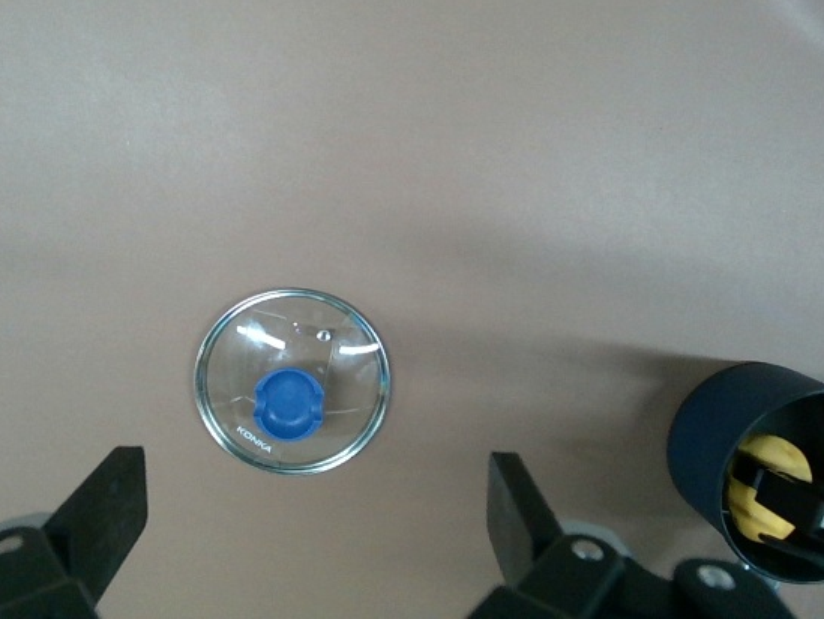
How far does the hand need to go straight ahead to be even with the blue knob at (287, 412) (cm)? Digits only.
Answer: 30.0
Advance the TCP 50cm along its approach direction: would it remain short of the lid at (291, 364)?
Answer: no
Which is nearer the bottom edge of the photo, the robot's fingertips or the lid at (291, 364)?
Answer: the robot's fingertips
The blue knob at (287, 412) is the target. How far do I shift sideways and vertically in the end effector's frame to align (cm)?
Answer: 4.4 left, 8.4 down
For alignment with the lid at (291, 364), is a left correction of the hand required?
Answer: yes
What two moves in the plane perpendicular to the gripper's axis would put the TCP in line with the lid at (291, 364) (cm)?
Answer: 4.6 left, 5.7 down
